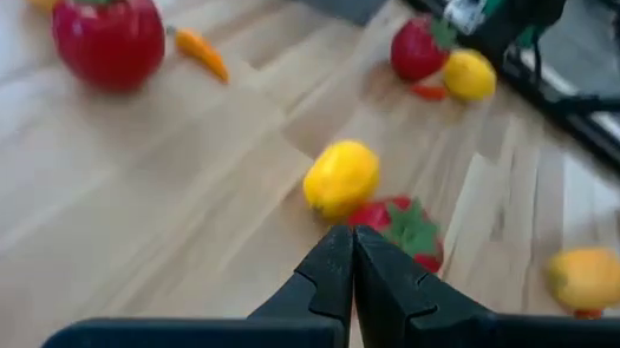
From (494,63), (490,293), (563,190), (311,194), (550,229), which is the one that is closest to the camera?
(311,194)

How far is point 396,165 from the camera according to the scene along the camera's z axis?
0.357 m

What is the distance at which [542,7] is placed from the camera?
0.485 m

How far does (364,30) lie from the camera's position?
0.471 meters

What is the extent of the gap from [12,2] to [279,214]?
24.2cm

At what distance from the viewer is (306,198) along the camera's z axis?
0.271m

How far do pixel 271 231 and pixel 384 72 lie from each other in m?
0.258

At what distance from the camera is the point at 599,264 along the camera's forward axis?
0.325 meters

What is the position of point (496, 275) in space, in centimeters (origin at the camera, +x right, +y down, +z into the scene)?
(16.6, 9.0, 33.4)

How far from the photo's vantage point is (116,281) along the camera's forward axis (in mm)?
208

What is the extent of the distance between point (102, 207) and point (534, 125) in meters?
0.542

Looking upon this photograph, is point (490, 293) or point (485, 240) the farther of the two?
point (485, 240)

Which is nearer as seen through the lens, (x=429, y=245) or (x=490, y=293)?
(x=429, y=245)

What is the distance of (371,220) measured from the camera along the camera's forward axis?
9.44 inches

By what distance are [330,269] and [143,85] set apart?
26.0 centimetres

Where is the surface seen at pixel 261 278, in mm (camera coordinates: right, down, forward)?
(-30, 67, 243)

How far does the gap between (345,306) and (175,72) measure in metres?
0.287

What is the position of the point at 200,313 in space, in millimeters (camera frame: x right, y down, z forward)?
(-62, 79, 217)

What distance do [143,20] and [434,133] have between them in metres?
0.300

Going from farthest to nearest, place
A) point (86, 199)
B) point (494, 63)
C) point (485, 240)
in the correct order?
point (494, 63) > point (485, 240) > point (86, 199)

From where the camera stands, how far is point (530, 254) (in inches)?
14.61

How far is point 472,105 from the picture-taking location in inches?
19.05
